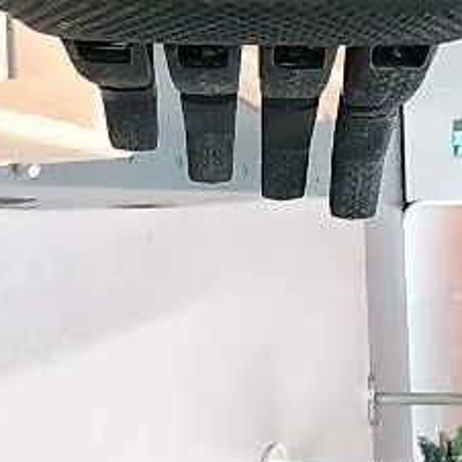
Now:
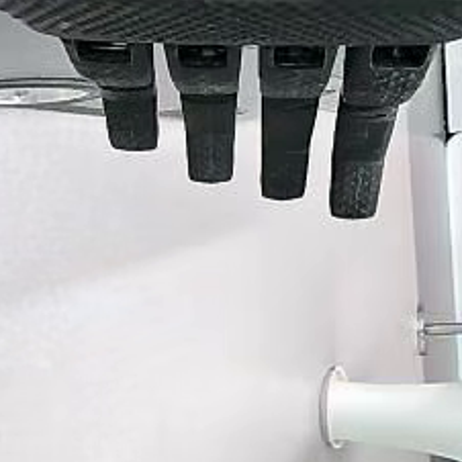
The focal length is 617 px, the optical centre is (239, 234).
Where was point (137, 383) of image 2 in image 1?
out of view
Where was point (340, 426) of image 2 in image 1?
out of view
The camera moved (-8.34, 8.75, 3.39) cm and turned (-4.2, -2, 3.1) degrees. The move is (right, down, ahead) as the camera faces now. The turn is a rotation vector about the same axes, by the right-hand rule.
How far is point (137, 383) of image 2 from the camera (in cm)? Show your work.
Same point in image 1: out of view, so can't triangulate
Depth by eye ≈ 102.4 cm
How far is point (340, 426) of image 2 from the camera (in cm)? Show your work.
Same point in image 1: out of view, so can't triangulate
Depth by eye ≈ 181.7 cm
